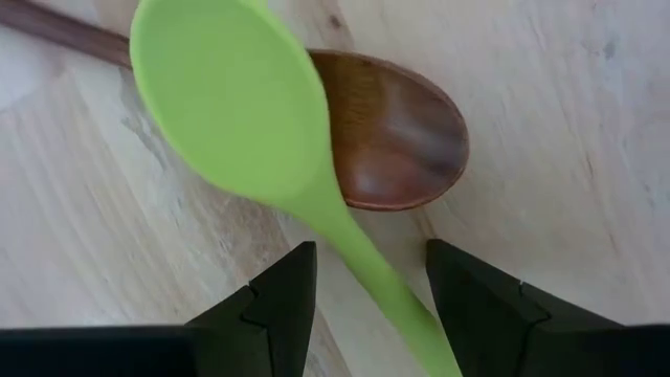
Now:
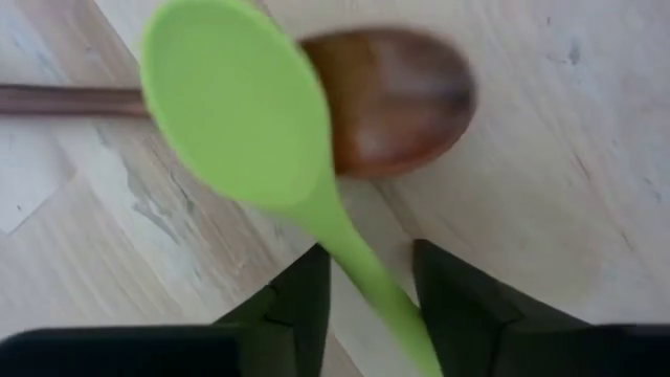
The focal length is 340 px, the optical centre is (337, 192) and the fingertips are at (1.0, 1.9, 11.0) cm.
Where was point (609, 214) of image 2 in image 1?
[603, 215]
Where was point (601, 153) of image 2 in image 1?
[610, 154]
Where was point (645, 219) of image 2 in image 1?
[635, 225]
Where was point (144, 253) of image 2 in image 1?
[128, 174]
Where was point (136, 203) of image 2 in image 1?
[127, 117]
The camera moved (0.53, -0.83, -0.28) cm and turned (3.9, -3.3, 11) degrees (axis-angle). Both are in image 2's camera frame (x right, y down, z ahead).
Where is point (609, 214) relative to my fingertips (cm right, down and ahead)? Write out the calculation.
Same point in image 1: (603, 215)
Lens distortion: small
With the camera's turn undone = (603, 215) rotated by (-3.9, 3.3, -11) degrees = (638, 184)
Disparity in y = 184 - 214 = -30 px
Pixels from centre = 184 - 192 = -8 px
Depth = (focal length * move down - pixels from centre * move ahead) / disparity = (340 * (-0.83) - (-8) * (-0.28)) / (-30) = (-282.2 - 2.24) / (-30) = -284.44 / (-30) = 9.5 cm
Right of the camera = (x - centre x) * depth / focal length = (609 - 337) * 9.5 / 340 = 7.6 cm
Down from the camera = (y - centre y) * depth / focal length = (214 - 192) * 9.5 / 340 = 0.6 cm
From the fingertips = (right, down, depth) - fingertips = (7.6, 0.6, 9.5) - (1.0, 1.9, 11.0) = (6.6, -1.3, -1.5) cm
If I closed now, would that point be between the fingertips? no
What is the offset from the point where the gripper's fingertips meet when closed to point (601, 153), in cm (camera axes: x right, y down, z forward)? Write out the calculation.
Same point in image 1: (610, 154)
Lens distortion: small
With the camera's turn undone = (610, 154) rotated by (-3.9, 3.3, -11) degrees = (630, 121)
Disparity in y = 121 - 153 = -32 px
Pixels from centre = 121 - 192 = -71 px
Depth = (focal length * move down - pixels from centre * move ahead) / disparity = (340 * (-0.83) - (-71) * (-0.28)) / (-32) = (-282.2 - 19.88) / (-32) = -302.08 / (-32) = 9.4 cm
Right of the camera = (x - centre x) * depth / focal length = (601 - 337) * 9.4 / 340 = 7.3 cm
Down from the camera = (y - centre y) * depth / focal length = (153 - 192) * 9.4 / 340 = -1.1 cm
From the fingertips = (right, down, depth) - fingertips = (7.3, -1.1, 9.4) - (1.0, 1.9, 11.0) = (6.3, -3.0, -1.6) cm
If I closed now, would that point be between the fingertips? no
